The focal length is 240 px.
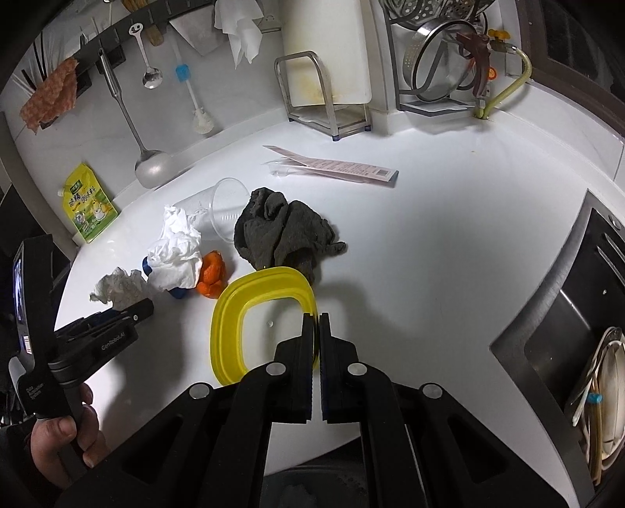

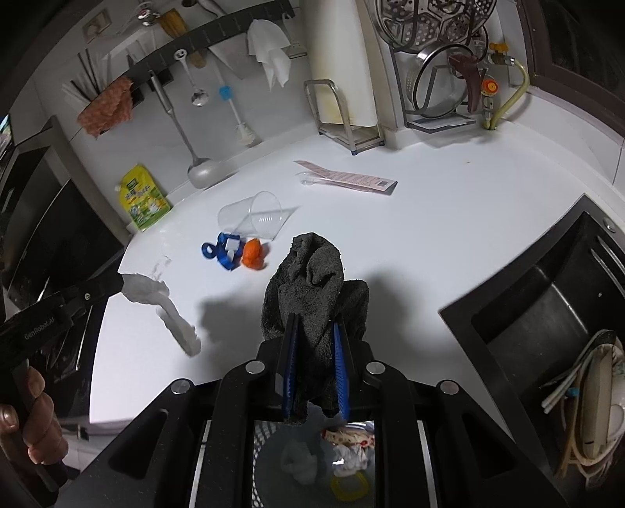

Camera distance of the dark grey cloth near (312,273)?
13.1 centimetres.
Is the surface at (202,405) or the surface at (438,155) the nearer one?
The surface at (202,405).
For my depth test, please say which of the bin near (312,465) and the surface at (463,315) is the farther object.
The bin near (312,465).
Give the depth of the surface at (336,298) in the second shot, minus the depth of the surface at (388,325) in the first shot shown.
-4.5 centimetres.
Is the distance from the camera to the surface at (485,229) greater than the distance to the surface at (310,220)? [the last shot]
No.
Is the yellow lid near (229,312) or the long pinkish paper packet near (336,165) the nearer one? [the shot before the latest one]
The yellow lid.
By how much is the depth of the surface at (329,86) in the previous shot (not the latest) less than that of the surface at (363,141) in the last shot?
15.3 centimetres.
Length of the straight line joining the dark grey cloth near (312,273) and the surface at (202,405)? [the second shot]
8.7 centimetres.
